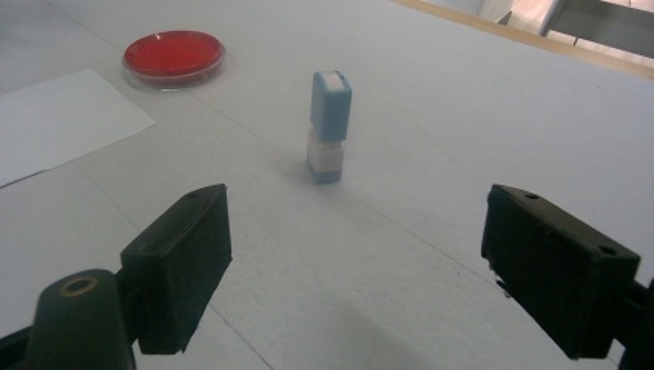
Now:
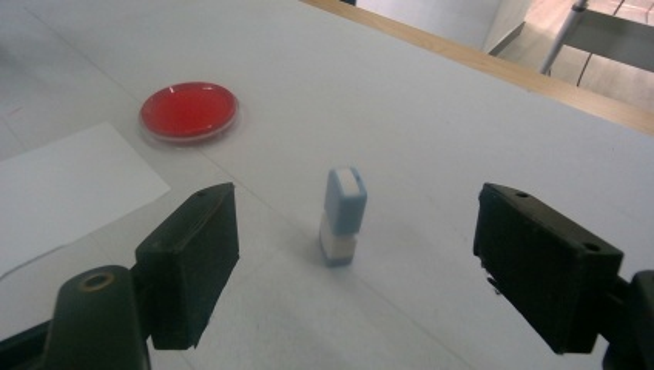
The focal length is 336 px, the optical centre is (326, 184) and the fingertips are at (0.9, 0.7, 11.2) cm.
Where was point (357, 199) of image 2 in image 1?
[341, 95]
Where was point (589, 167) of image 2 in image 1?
[577, 101]
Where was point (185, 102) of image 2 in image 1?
[171, 46]
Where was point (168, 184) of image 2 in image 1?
[154, 118]
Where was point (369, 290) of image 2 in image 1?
[358, 203]
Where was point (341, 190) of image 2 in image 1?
[324, 84]
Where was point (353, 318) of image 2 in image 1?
[343, 226]
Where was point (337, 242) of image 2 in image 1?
[324, 151]
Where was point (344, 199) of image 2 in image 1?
[328, 94]
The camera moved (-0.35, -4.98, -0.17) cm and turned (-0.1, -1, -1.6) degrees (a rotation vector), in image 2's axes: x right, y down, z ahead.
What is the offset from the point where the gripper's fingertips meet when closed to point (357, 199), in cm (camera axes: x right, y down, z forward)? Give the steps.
In image 1: (341, 95)
Lens distortion: small
Without the rotation = (341, 95) rotated by (0.1, 1, 1.6) degrees = (349, 95)
Disparity in y = 95 − 199 = -104 px
Pixels from centre = 95 − 184 = -89 px
Depth = (focal length × move down − pixels from centre × move ahead) / disparity = (336 × (-4.98) − (-89) × (-0.17)) / (-104) = (-1673.28 − 15.13) / (-104) = -1688.41 / (-104) = 16.2 cm
Right of the camera = (x − centre x) × depth / focal length = (357 − 326) × 16.2 / 336 = 1.5 cm
Down from the camera = (y − centre y) × depth / focal length = (199 − 184) × 16.2 / 336 = 0.7 cm
From the fingertips = (right, down, depth) − fingertips = (1.5, 0.7, 16.2) − (0.9, 0.7, 11.2) = (0.6, 0.0, 5.0) cm
If I closed now, would that point be between the fingertips? no
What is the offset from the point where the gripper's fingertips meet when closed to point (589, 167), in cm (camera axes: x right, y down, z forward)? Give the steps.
In image 1: (577, 101)
Lens distortion: small
Without the rotation = (577, 101) rotated by (0.1, 1, 1.6) degrees = (589, 106)
Disparity in y = 106 − 167 = -61 px
Pixels from centre = 106 − 184 = -78 px
Depth = (focal length × move down − pixels from centre × move ahead) / disparity = (336 × (-4.98) − (-78) × (-0.17)) / (-61) = (-1673.28 − 13.26) / (-61) = -1686.54 / (-61) = 27.6 cm
Right of the camera ≈ 21.9 cm
Down from the camera ≈ -1.4 cm
From the fingertips = (right, down, depth) − fingertips = (21.9, -1.4, 27.6) − (0.9, 0.7, 11.2) = (21.0, -2.1, 16.4) cm
If I closed now, would that point be between the fingertips? no
